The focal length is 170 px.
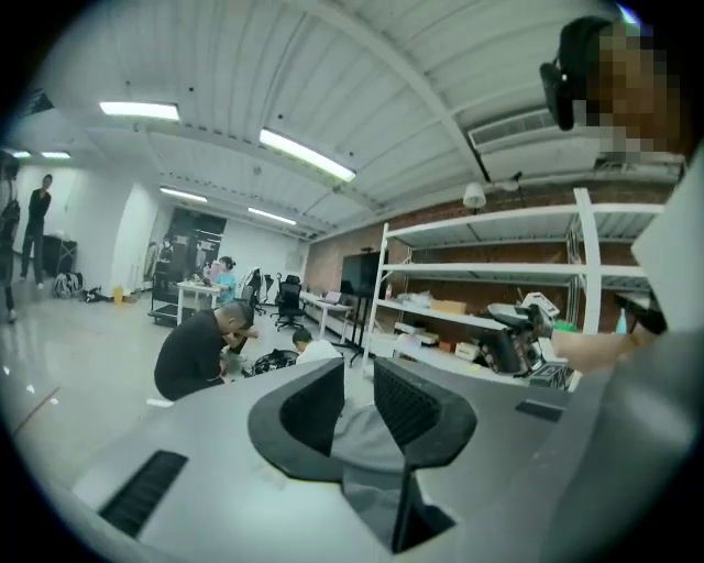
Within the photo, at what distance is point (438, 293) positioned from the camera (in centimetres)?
202.7

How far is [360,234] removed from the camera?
3745 millimetres

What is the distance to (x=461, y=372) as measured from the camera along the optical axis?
107.3cm

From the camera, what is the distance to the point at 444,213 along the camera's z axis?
2.147 metres

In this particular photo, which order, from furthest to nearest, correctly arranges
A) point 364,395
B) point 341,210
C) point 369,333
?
point 341,210, point 369,333, point 364,395

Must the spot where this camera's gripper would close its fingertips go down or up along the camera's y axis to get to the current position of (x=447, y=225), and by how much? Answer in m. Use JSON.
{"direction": "up", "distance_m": 0.571}

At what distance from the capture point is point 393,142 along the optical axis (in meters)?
1.674

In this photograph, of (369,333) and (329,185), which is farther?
(329,185)

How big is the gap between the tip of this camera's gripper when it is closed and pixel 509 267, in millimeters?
1399

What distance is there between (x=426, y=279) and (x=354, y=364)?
1622 mm

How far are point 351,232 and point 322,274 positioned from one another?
1.543 m

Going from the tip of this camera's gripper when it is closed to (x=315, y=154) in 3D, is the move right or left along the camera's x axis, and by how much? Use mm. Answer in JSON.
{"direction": "left", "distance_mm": 470}

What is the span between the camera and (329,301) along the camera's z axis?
3.393 metres

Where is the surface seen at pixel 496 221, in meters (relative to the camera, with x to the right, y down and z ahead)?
(1.218, -0.500, 1.144)

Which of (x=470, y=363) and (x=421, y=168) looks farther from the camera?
(x=421, y=168)

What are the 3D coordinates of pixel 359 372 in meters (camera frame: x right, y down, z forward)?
(0.043, 1.282, 2.104)

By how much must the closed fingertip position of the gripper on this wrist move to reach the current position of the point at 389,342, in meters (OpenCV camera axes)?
(0.366, 0.648, 1.636)

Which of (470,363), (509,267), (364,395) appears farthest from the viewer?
(364,395)

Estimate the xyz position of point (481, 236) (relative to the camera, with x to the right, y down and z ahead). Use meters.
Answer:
(1.384, -0.467, 1.556)

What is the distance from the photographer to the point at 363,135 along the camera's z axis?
1.646m

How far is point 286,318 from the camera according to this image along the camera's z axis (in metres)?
3.966

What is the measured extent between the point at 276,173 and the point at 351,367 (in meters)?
3.522

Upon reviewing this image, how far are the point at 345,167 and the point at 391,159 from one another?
0.703m

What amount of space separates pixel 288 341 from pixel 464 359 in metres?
2.676

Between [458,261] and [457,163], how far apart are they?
1.321 m

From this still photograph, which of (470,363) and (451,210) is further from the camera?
(451,210)

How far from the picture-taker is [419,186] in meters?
2.447
